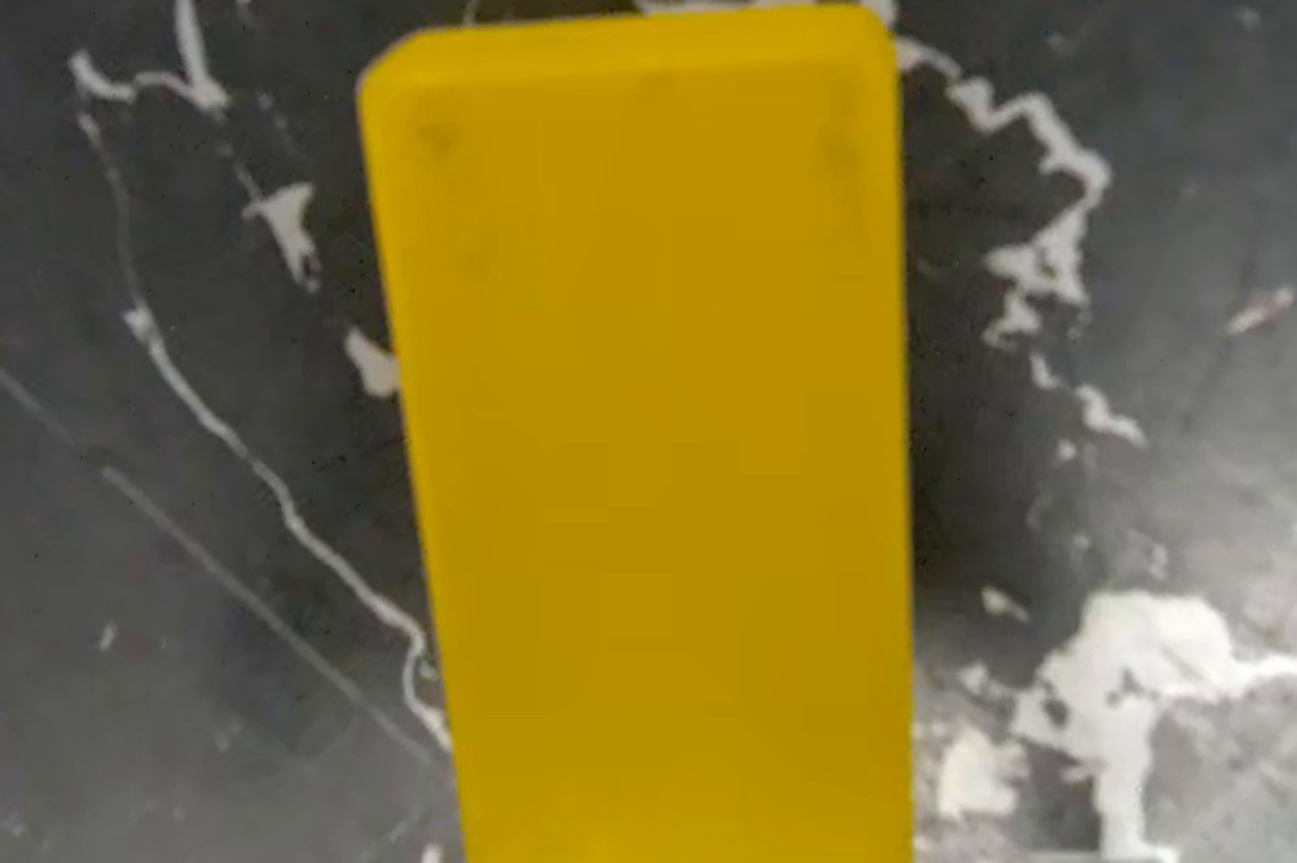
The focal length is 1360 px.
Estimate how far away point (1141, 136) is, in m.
0.086
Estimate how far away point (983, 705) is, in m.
0.100
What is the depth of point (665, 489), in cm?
7.8
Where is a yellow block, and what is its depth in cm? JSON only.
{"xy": [639, 183], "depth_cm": 7.3}
